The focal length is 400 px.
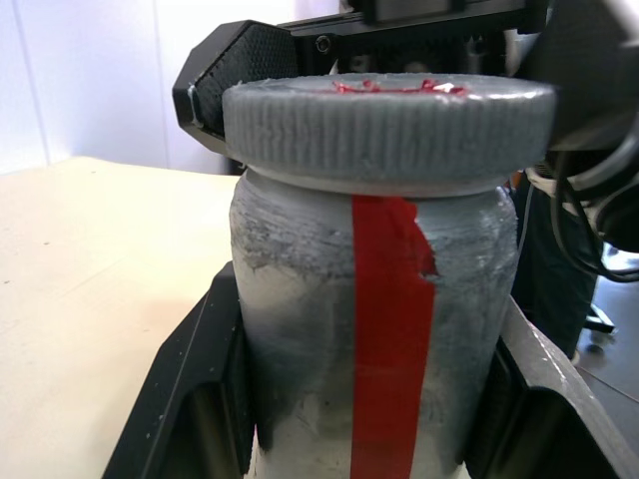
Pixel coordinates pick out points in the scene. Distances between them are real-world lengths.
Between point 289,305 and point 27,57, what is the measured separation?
83.1 cm

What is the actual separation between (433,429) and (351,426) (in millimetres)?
13

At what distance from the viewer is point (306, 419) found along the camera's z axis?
0.209 feet

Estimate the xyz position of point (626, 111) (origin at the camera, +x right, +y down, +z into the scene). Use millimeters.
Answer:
(71, -30, 90)

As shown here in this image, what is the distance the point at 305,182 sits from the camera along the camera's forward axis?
0.055 meters

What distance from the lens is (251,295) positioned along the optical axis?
6.2cm

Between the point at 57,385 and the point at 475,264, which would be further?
the point at 57,385

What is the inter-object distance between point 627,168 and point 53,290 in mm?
435

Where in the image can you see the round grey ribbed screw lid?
[388,129]

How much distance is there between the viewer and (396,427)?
0.061 metres

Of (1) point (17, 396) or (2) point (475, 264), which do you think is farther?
(1) point (17, 396)

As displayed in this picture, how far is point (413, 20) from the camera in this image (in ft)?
0.326

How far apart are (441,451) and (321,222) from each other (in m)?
0.045

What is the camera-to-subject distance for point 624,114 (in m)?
0.090

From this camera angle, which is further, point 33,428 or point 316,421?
point 33,428

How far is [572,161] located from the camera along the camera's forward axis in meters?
0.230

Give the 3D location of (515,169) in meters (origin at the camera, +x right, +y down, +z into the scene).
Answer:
(0.028, -0.010, 0.056)

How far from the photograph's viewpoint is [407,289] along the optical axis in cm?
5.5
